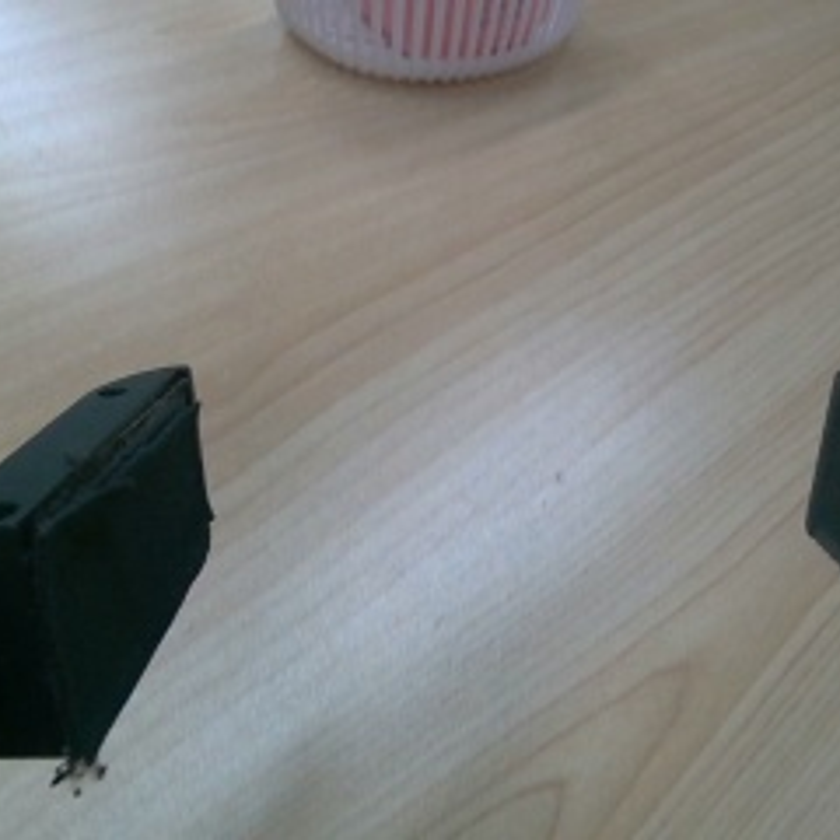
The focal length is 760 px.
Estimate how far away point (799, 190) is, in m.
0.280
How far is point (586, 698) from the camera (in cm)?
16.6
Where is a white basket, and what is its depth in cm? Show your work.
Pixel: (397, 40)
Edges: (302, 40), (561, 40)
Apparent size = 561 - 302 = 259 px
Real size ≈ 9.9 cm
Depth = focal length * real size / apparent size = 760 * 9.9 / 259 = 29.1 cm
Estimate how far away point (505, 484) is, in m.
0.194
